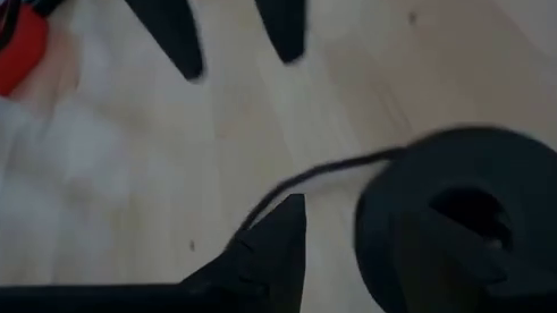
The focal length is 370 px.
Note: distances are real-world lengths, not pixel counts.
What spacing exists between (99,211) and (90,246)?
26mm

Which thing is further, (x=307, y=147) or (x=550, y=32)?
(x=307, y=147)

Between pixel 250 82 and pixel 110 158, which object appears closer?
pixel 250 82

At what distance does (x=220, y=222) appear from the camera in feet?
0.695

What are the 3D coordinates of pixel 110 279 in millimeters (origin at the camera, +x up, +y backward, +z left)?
(-79, -251, 107)

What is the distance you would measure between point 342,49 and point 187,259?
14.8 centimetres

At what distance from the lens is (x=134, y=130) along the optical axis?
30.6 centimetres

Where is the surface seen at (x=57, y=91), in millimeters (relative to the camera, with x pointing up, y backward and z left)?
(74, -438, 249)

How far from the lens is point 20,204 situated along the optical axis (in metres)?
0.374

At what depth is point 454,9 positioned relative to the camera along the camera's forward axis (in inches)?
6.80

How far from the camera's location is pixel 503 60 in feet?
0.491

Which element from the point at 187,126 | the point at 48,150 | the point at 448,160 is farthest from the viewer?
the point at 48,150

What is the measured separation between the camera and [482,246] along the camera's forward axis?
0.069 metres

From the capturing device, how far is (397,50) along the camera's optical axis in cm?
18.4

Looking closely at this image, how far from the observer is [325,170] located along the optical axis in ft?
0.602

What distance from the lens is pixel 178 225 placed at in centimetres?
23.2

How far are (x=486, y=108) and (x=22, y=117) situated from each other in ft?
1.675

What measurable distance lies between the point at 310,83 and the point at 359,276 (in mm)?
110

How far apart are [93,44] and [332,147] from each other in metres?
0.361

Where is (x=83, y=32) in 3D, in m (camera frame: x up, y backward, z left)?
(0.152, -0.469, 0.237)

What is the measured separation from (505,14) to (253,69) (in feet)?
0.491

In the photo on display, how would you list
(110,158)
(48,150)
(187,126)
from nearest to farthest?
(187,126)
(110,158)
(48,150)

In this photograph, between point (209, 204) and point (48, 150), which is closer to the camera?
point (209, 204)
